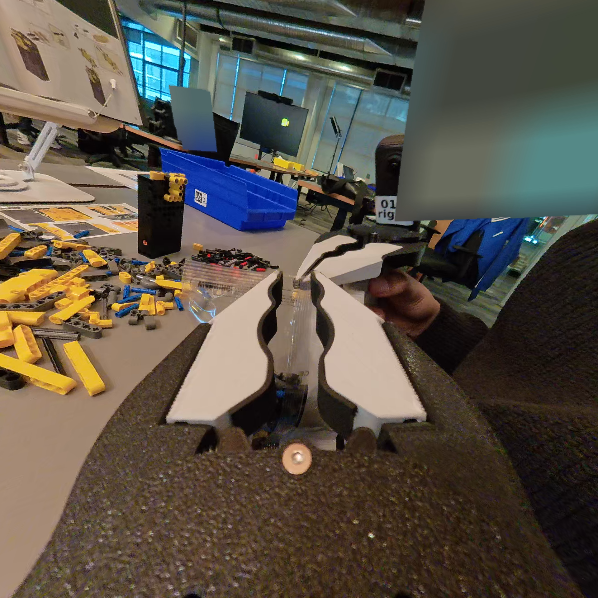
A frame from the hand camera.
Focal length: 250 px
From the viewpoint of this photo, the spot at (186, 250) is 40.5 cm away.
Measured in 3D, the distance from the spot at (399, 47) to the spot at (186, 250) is 573.5 cm.
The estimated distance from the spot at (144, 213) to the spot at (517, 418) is 41.5 cm.
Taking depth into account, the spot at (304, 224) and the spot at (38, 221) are 396.2 cm apart.
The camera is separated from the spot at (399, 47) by 408.2 cm.
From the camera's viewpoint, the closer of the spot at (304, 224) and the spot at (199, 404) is the spot at (199, 404).
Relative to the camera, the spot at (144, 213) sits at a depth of 32.2 cm.
